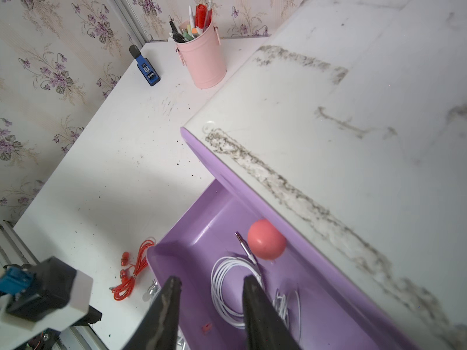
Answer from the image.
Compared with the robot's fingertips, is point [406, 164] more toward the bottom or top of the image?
Point [406, 164] is closer to the top edge than the robot's fingertips.

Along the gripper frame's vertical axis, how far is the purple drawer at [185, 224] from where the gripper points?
It's 82 millimeters down.

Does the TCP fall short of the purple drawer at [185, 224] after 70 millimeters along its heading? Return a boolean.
true

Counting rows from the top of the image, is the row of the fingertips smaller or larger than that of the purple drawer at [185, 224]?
The row number is larger for the fingertips.

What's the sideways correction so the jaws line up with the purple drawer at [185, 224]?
About 30 millimeters to the left.

